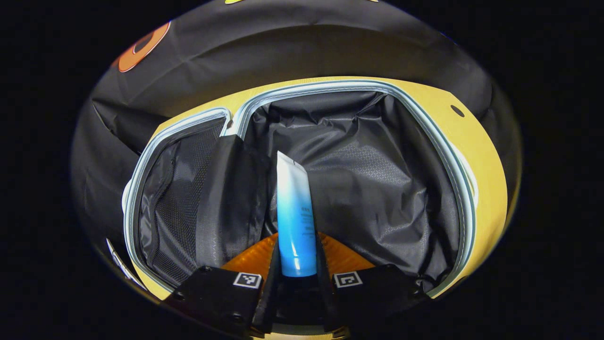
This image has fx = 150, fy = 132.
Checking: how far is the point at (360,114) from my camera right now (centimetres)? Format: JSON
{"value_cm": 19.2}
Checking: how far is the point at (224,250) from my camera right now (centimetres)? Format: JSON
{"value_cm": 9.3}
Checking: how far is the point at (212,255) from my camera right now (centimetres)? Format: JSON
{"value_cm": 8.4}
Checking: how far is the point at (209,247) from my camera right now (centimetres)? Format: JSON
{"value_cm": 8.8}
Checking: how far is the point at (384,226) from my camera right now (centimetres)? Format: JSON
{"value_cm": 13.0}
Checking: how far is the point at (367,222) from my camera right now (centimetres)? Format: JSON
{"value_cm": 13.7}
